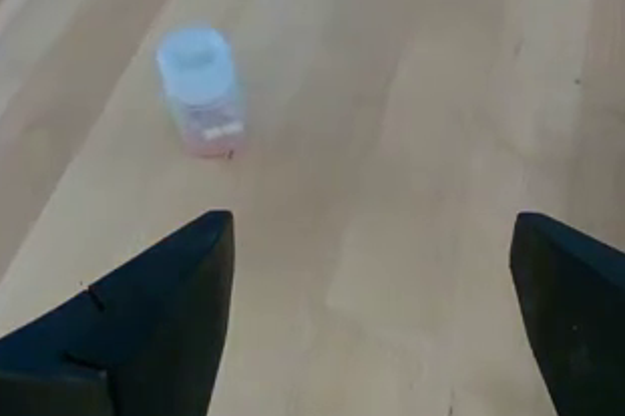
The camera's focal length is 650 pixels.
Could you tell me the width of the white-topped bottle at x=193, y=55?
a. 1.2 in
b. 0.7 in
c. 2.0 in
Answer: a
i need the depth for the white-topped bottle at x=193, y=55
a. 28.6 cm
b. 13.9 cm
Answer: a
